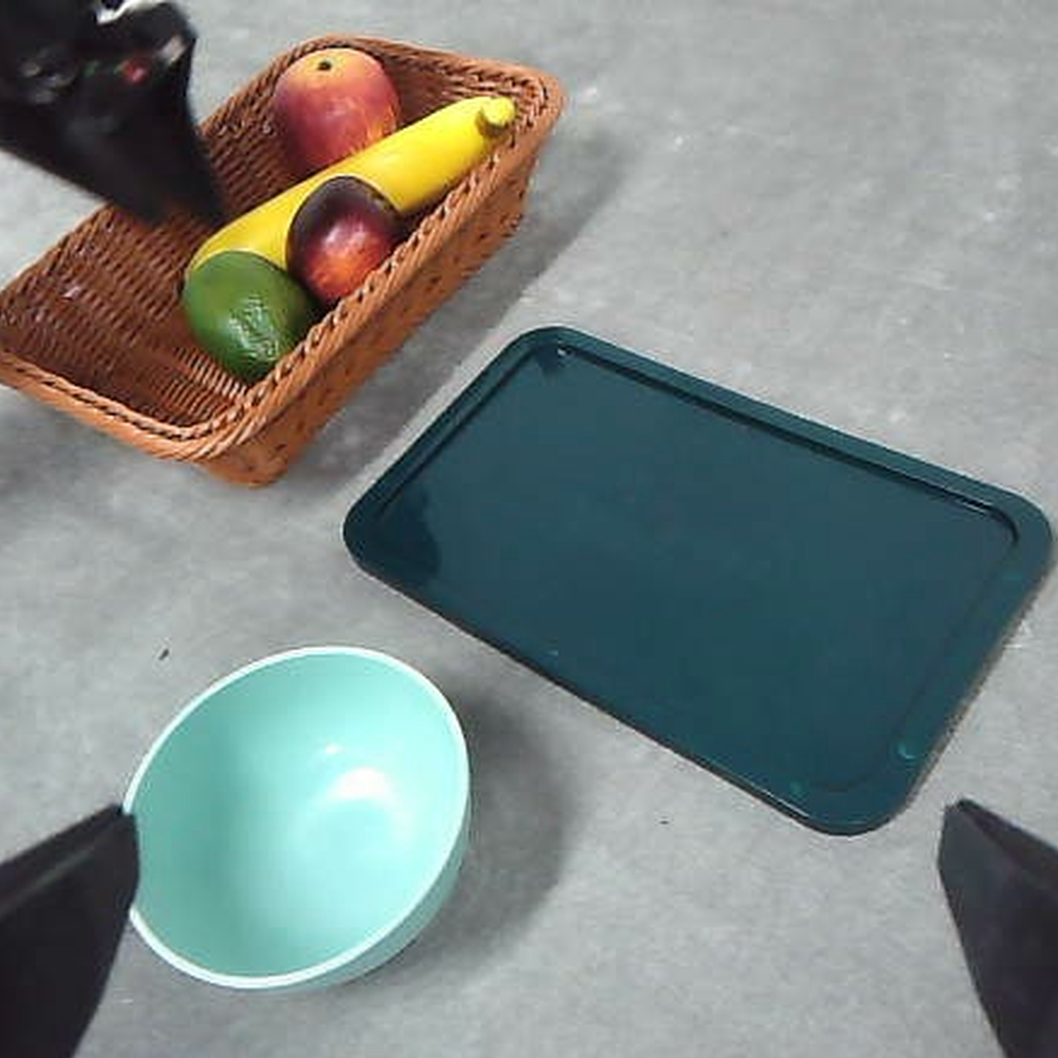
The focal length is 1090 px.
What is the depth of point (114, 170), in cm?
44.0
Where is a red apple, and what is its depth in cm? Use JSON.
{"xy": [332, 102], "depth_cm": 58.2}
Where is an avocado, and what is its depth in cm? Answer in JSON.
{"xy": [252, 310], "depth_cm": 51.4}
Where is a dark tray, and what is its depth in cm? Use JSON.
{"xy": [701, 566], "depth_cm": 44.7}
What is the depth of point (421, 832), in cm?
39.5
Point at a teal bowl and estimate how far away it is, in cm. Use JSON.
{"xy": [298, 820], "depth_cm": 40.7}
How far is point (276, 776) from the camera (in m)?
0.41
